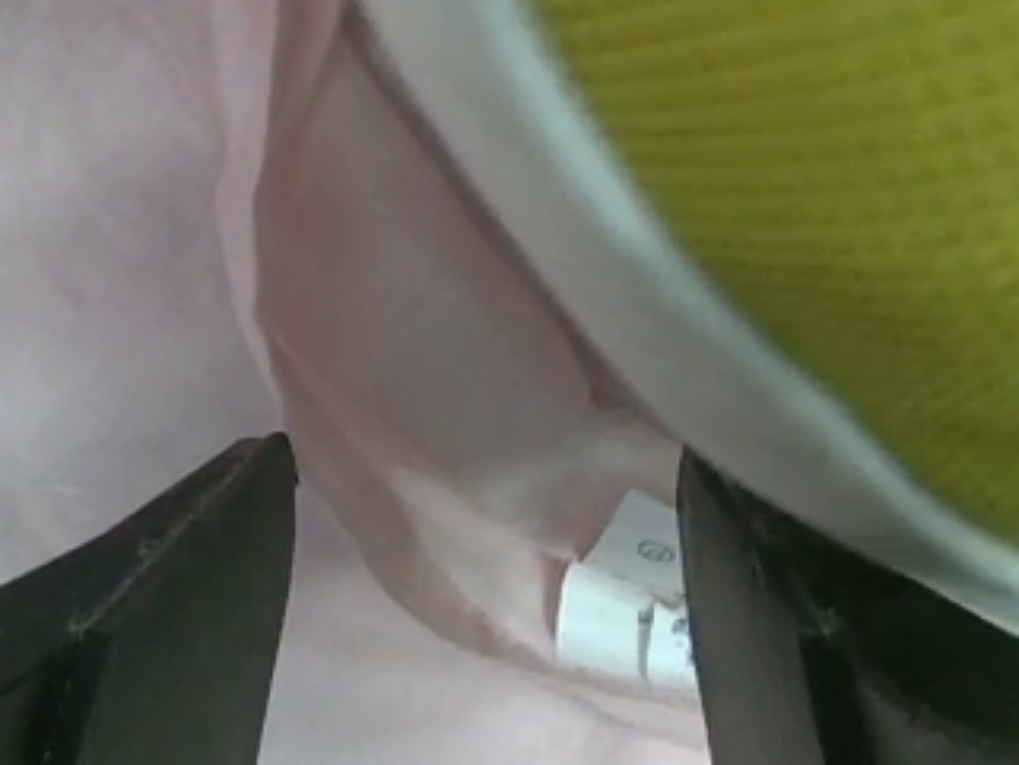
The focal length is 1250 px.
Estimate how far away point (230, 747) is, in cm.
12.0
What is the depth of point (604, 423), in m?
0.19
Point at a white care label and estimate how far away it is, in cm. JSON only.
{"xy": [620, 630], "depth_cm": 19.0}
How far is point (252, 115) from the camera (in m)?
0.17
